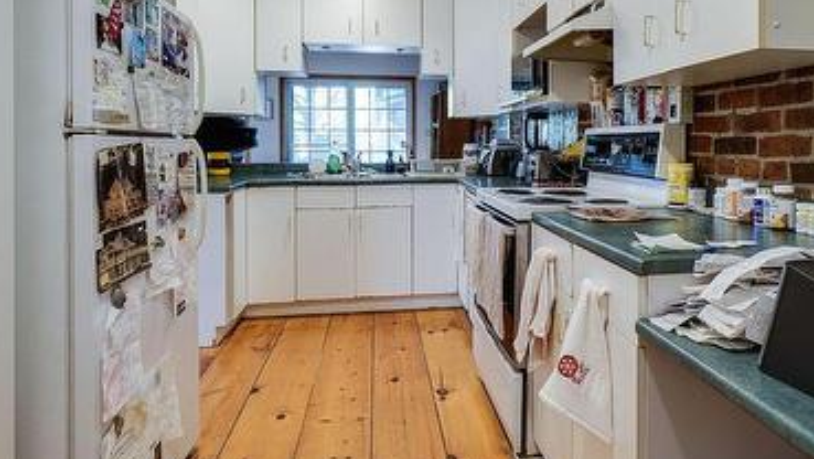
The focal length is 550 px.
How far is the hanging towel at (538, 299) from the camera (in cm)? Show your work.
Opposite edges: (543, 246), (526, 366)
Physical span ≈ 36.1 cm
Apparent span = sqrt((543 - 526)^2 + (366 - 246)^2) = 121 px
Depth = focal length * physical span / apparent span = 550 * 36.1 / 121 = 164.1 cm
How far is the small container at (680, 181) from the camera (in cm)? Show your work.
Opposite edges: (680, 161), (680, 205)
Physical span ≈ 15.4 cm
Apparent span = 205 - 161 = 44 px
Depth = focal length * physical span / apparent span = 550 * 15.4 / 44 = 192.5 cm
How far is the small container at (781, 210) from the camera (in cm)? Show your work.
Opposite edges: (779, 184), (779, 230)
Physical span ≈ 12.5 cm
Apparent span = 230 - 184 = 46 px
Depth = focal length * physical span / apparent span = 550 * 12.5 / 46 = 149.5 cm
